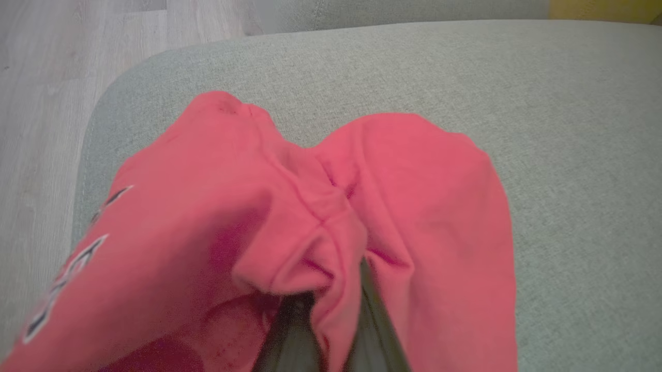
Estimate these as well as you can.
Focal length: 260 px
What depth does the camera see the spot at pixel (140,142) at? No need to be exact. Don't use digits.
twenty centimetres
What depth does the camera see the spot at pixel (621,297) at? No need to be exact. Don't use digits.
sixteen centimetres
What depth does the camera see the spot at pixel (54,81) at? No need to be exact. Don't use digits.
sixty-six centimetres
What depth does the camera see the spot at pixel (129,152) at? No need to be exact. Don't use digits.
twenty centimetres
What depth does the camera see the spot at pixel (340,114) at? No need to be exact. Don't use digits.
twenty-two centimetres
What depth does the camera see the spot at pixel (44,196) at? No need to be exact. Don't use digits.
fifty-one centimetres
